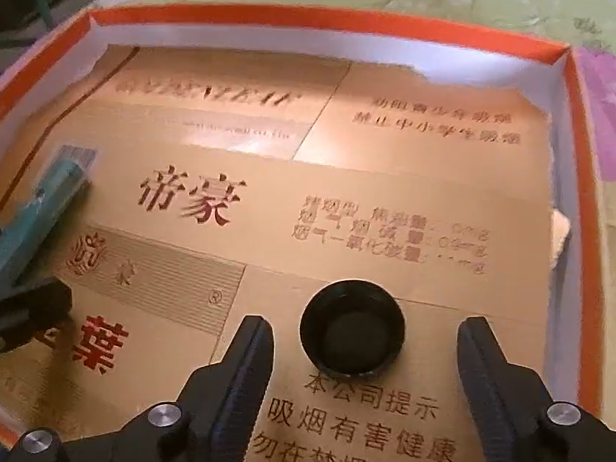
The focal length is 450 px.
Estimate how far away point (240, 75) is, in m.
0.227
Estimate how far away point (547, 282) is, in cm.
14.5
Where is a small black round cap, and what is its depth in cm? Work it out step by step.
Position in the image: (352, 326)
Edge pixels: (298, 330), (405, 330)
Size in the image = 405 - 298 = 107 px
Actual size: about 3.1 cm
Distance from the camera = focal length * actual size / size in the image = 450 * 3.1 / 107 = 13.0 cm
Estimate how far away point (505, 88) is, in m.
0.214
